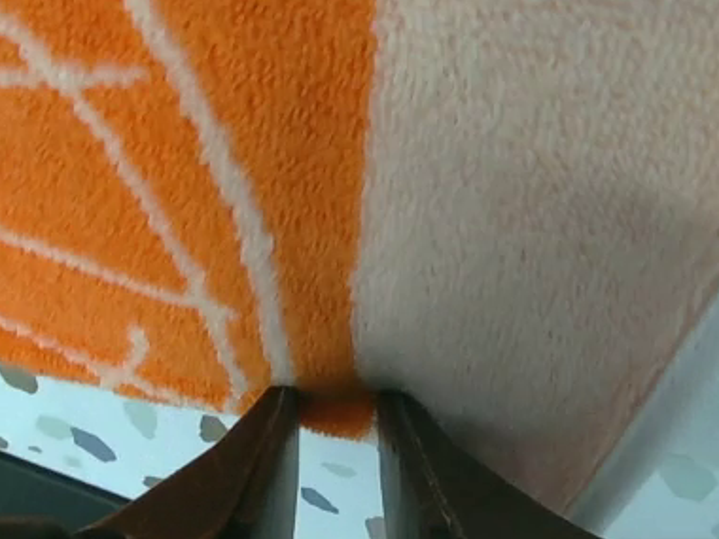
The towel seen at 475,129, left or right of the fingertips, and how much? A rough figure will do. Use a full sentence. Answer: In the left-right direction, the towel seen at 475,129 is displaced from the claw by 2cm right.
